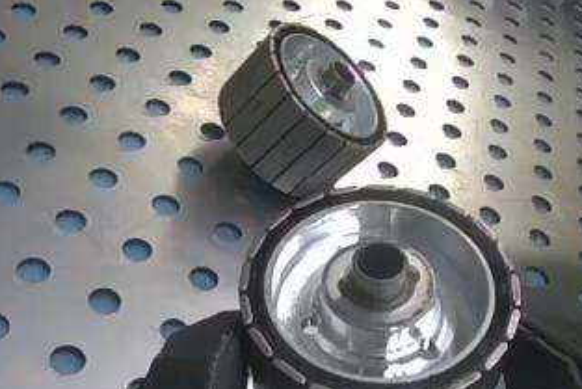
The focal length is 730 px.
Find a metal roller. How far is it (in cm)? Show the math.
Position in the image: (378, 295)
Opposite edges: (248, 332), (514, 332)
Span in pixels = 514 − 248 = 266 px
Actual span ≈ 3.5 cm
Depth = focal length × actual span / span in pixels = 730 × 3.5 / 266 = 9.6 cm
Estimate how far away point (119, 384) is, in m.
0.13
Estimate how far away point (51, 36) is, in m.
0.19
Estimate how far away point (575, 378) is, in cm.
7.9
